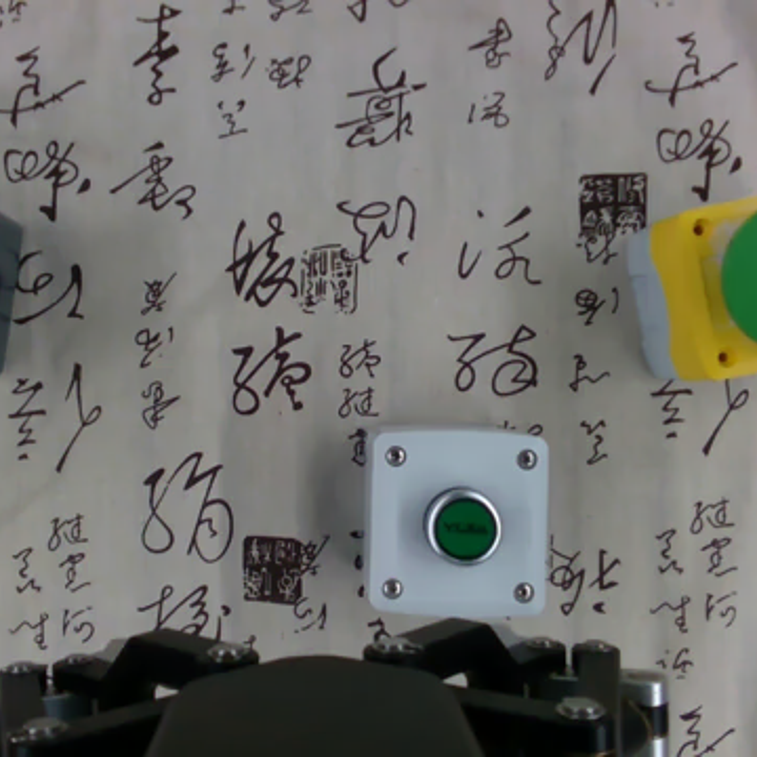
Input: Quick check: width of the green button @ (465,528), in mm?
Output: Around 24 mm, I'd say.
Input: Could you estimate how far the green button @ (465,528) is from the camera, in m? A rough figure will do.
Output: 0.36 m.
